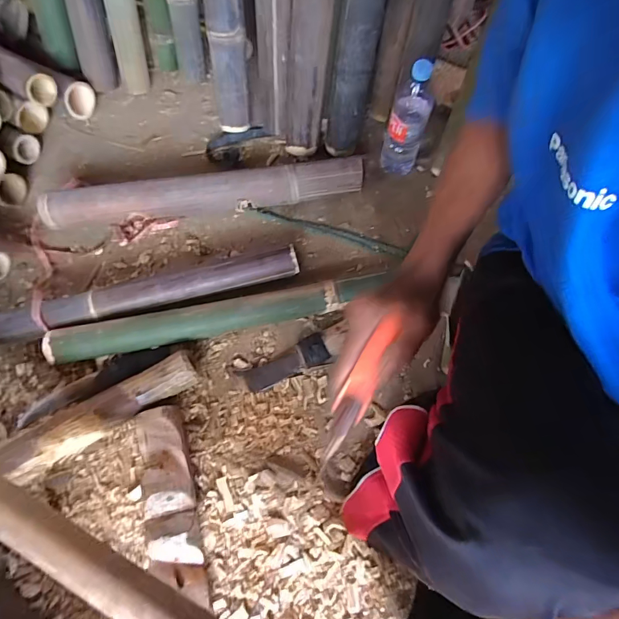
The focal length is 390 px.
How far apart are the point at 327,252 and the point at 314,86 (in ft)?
0.99

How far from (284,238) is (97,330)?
370 mm

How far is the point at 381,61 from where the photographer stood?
79.6 cm

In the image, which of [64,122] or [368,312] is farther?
[64,122]

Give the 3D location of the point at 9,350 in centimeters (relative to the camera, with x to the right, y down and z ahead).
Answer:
(-54.3, 7.4, 70.2)

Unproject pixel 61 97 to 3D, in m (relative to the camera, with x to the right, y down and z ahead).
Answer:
(-0.553, -0.473, 0.864)

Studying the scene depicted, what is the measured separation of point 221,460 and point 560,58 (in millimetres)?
628

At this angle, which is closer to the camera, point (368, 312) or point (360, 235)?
point (368, 312)

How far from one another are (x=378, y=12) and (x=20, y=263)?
31.44 inches

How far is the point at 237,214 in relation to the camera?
0.79m

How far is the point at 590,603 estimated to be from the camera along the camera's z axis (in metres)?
0.18

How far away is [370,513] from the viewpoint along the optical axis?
43.3 centimetres

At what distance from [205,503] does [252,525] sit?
0.08 meters

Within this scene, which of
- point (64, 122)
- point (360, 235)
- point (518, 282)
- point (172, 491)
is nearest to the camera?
point (518, 282)

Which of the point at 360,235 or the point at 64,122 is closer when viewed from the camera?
the point at 360,235

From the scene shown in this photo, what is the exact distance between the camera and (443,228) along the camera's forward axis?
42.2 centimetres

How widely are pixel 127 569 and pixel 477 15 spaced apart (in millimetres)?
1320

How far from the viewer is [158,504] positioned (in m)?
0.56

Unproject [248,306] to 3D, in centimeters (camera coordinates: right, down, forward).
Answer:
(-10.5, -0.5, 67.2)

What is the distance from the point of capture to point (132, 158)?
0.86 m

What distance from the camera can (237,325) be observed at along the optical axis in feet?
2.21

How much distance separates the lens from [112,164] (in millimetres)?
863

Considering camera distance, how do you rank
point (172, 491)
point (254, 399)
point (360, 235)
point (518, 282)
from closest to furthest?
point (518, 282) < point (172, 491) < point (254, 399) < point (360, 235)
